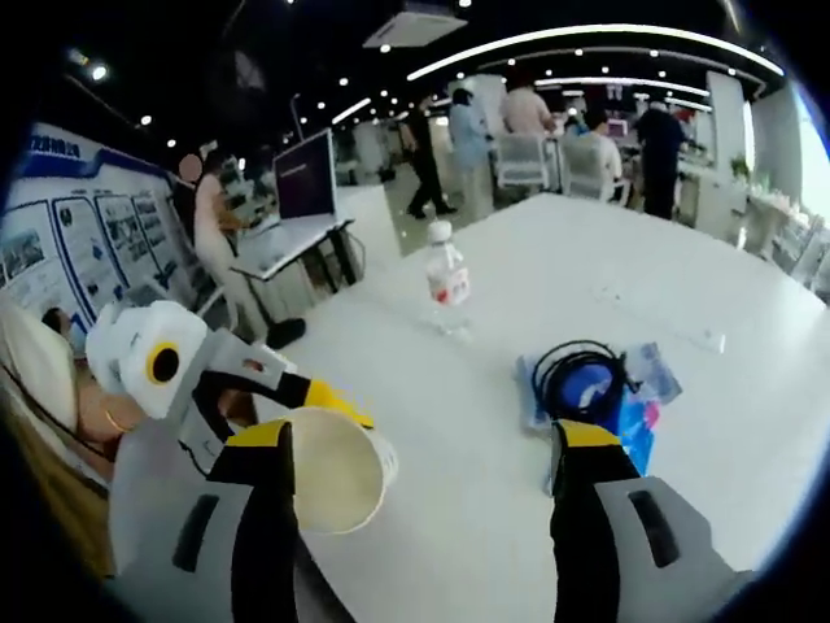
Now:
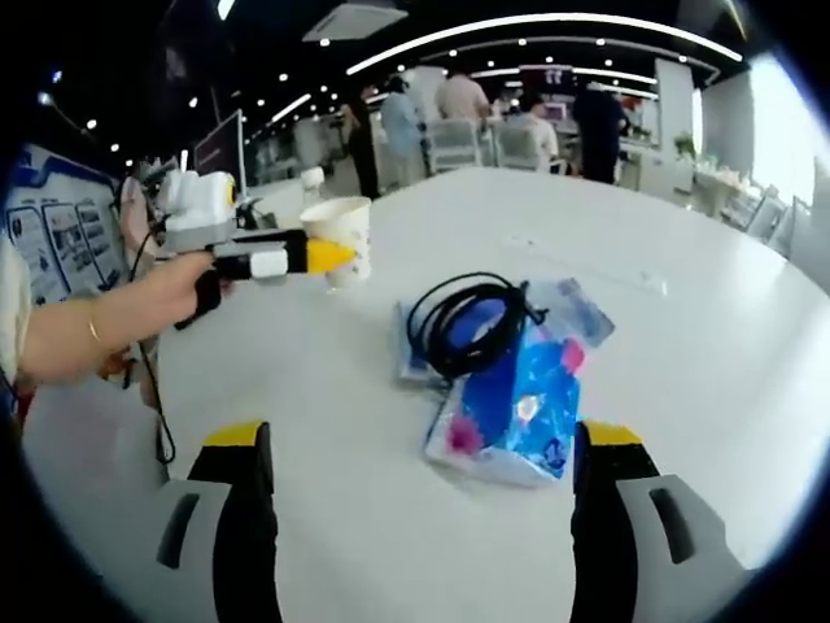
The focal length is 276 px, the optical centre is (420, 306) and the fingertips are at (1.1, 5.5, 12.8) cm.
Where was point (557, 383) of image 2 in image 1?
[639, 436]
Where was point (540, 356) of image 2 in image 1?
[630, 415]
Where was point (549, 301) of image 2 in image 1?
[635, 364]
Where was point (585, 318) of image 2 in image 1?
[661, 381]
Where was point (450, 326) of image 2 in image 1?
[563, 383]
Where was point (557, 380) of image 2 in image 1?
[639, 434]
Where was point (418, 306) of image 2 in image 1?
[539, 365]
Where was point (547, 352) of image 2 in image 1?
[635, 411]
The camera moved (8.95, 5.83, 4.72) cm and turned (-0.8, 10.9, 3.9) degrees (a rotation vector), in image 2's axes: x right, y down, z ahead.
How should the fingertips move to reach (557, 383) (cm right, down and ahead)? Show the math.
In image 1: (639, 436)
Lens distortion: too large to triangulate
Depth by eye ≈ 19.1 cm
Right of the camera ≈ 10.7 cm
Down from the camera ≈ 6.0 cm
Offset = (right, down, depth) - fingertips = (10.7, 6.0, 19.1) - (1.1, 5.5, 12.8) = (9.6, 0.5, 6.3) cm
Between the fingers? no
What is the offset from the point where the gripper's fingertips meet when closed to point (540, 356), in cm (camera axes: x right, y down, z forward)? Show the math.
In image 1: (630, 415)
Lens distortion: too large to triangulate
Depth by eye ≈ 20.9 cm
Right of the camera ≈ 9.8 cm
Down from the camera ≈ 4.1 cm
Offset = (right, down, depth) - fingertips = (9.8, 4.1, 20.9) - (1.1, 5.5, 12.8) = (8.7, -1.4, 8.1) cm
Between the fingers? no
